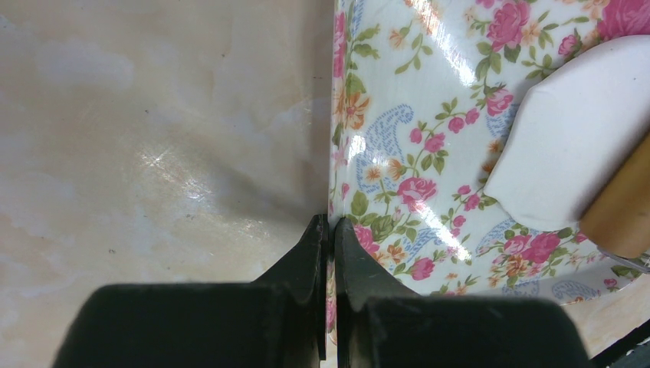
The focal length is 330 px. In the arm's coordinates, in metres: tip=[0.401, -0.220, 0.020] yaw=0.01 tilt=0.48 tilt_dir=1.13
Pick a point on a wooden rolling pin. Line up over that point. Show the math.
Wooden rolling pin: at (615, 222)
Spot straight below the gripper: (330, 225)
Error right in the image ≈ 0.145 m
Error up in the image ≈ -0.007 m
Image right, in the arm's axes = (cos(yaw), sin(yaw)) = (cos(0.01), sin(0.01)) = (1.000, 0.010)
Image up, in the arm's axes = (-sin(yaw), cos(yaw)) = (-0.010, 1.000)
Move = error right × image right + error up × image up = 0.145 × (1.000, 0.010) + (-0.007) × (-0.010, 1.000) = (0.145, -0.006) m
Target = tip + move = (0.401, -0.220) + (0.145, -0.006) = (0.546, -0.226) m
Distance to move = √(0.145² + (-0.006)²) = 0.145 m
Lined up before moving (within 0.02 m)? 0.145 ≥ 0.02, so no
